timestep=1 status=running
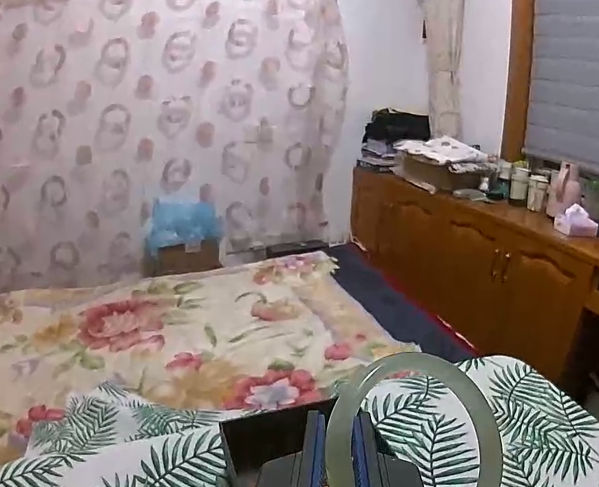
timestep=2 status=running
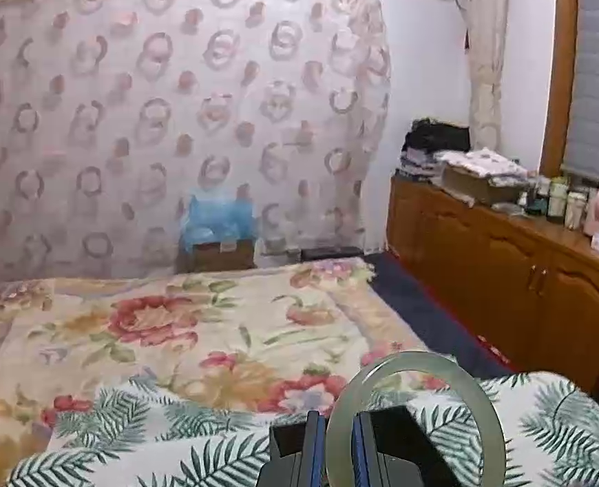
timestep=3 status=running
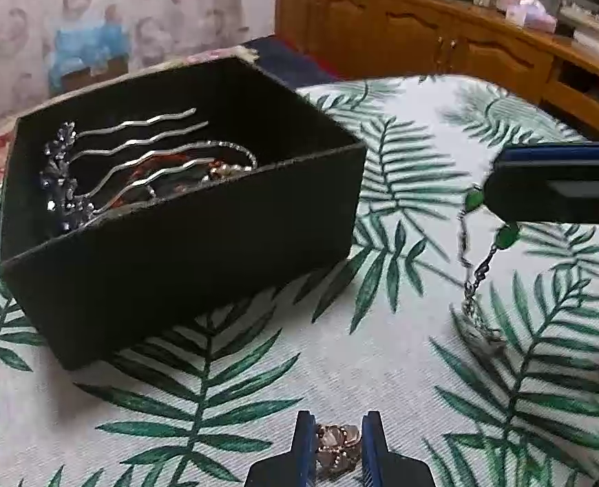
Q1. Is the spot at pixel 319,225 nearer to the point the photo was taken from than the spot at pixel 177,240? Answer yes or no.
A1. no

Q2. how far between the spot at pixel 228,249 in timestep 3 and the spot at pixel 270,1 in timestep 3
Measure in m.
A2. 2.28m or so.

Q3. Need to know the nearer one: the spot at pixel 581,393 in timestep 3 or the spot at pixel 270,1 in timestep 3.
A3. The spot at pixel 581,393 in timestep 3 is closer to the camera.

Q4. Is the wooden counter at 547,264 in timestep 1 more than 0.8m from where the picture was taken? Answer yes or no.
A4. yes

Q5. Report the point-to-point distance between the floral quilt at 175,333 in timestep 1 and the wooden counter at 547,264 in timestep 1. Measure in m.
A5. Approximately 1.23m.

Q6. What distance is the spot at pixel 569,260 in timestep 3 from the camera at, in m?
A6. Roughly 0.19m.

